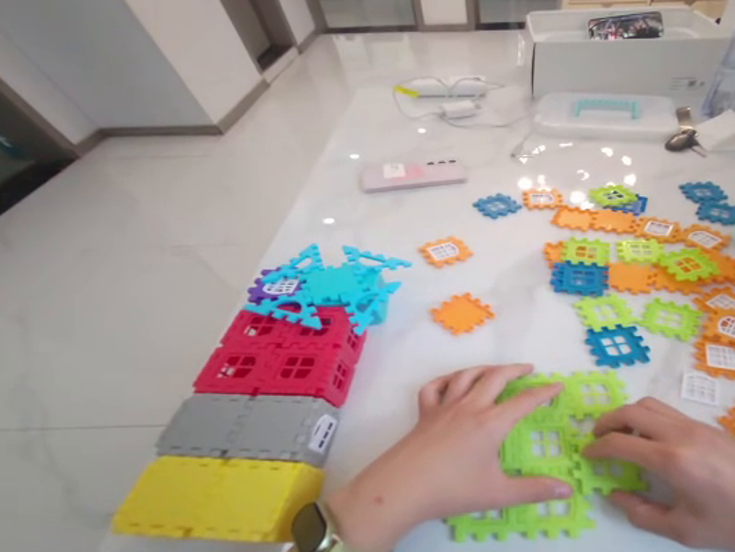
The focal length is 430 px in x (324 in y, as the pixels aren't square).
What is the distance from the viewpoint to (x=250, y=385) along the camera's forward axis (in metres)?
0.373

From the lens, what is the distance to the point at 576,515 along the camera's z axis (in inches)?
10.49

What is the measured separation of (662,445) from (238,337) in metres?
0.344

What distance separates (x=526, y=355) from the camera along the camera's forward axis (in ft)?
1.212

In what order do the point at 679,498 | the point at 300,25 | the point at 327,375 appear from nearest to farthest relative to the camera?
the point at 679,498, the point at 327,375, the point at 300,25

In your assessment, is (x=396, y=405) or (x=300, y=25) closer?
(x=396, y=405)

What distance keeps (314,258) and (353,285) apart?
0.068 m

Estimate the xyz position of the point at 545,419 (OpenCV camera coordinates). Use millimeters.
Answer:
(139, 152, 319)

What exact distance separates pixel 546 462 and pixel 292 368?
0.718 ft

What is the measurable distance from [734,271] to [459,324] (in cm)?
30.2

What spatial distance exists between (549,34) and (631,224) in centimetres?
64.4

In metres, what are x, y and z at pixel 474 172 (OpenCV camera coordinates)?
(0.154, -0.202, 0.612)

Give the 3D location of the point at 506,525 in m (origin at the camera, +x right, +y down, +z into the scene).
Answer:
(0.093, 0.224, 0.280)

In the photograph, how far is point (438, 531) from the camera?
0.964 ft

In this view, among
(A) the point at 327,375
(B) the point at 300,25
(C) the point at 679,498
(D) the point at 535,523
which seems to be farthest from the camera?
(B) the point at 300,25

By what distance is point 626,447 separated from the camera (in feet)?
0.801

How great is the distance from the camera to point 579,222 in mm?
481

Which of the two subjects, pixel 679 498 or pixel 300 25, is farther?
pixel 300 25

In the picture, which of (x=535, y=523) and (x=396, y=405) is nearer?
(x=535, y=523)

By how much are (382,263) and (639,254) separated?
28.0 cm

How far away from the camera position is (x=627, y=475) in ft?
0.886

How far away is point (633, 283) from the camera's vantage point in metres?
0.391

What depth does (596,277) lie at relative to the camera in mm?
400
